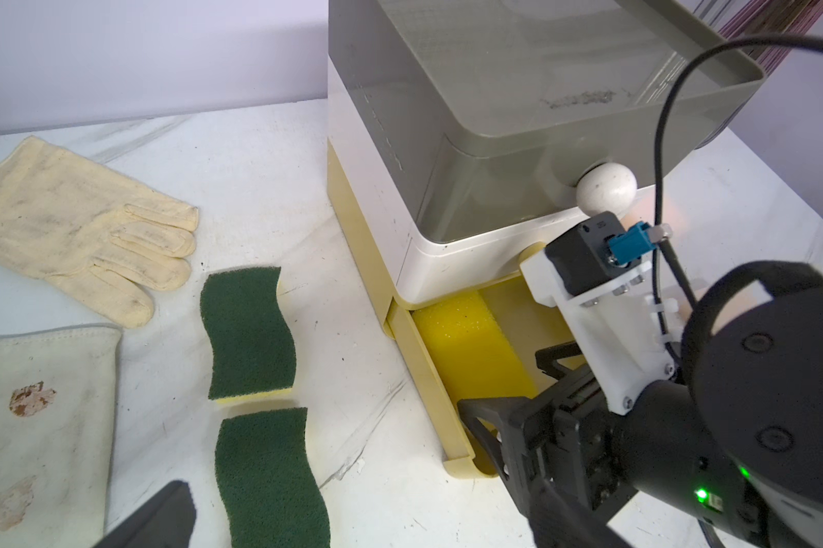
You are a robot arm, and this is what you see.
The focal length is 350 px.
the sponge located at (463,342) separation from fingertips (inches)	9
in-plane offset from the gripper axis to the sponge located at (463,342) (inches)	3 right, 3 down
